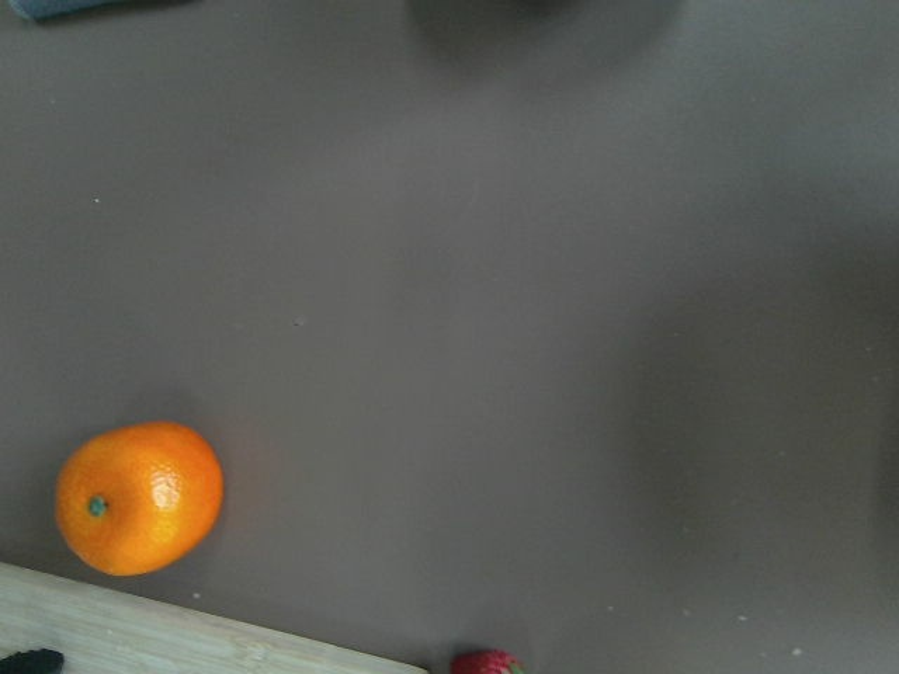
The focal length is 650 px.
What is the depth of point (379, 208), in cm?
33.0
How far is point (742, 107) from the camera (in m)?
0.292
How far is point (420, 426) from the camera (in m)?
0.319
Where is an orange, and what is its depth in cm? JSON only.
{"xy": [136, 499], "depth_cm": 29.3}
